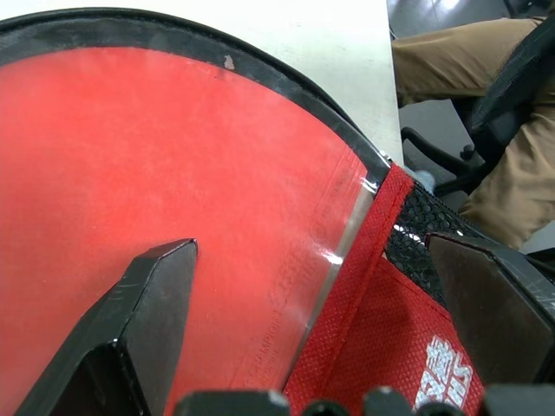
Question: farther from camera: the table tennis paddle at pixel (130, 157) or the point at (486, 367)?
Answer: The table tennis paddle at pixel (130, 157)

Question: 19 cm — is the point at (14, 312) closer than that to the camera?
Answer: Yes

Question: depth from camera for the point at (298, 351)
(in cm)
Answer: ~11 cm

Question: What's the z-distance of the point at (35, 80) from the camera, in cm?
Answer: ~11 cm

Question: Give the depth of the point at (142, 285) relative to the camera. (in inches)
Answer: ~3 in

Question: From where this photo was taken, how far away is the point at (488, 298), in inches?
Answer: ~3 in

